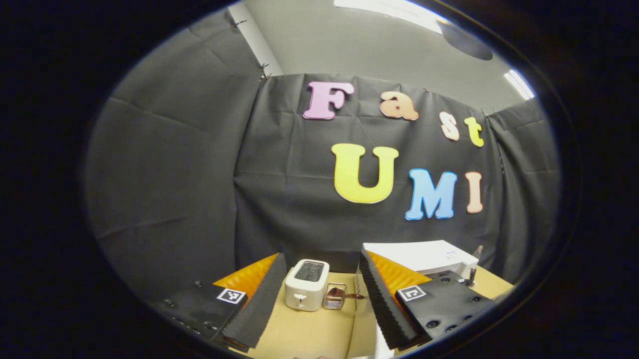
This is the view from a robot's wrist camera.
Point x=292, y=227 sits 29.6 in from the camera.
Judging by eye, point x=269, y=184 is 30.4 in from the camera.
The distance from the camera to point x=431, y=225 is 28.9 in.
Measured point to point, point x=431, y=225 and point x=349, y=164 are 25.0 in apart.
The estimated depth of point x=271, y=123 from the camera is 32.5 in.
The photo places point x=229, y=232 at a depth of 27.0 in.
